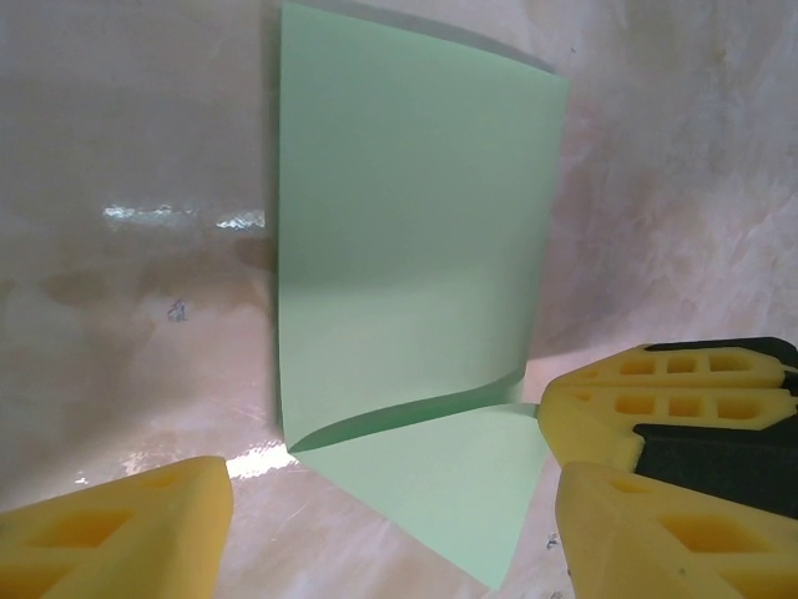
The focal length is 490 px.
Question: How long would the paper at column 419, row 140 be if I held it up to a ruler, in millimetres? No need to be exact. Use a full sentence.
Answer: End to end, the paper at column 419, row 140 spans about 142 millimetres.

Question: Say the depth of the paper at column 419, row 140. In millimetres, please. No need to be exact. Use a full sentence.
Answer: The depth at the paper at column 419, row 140 is 132 millimetres.

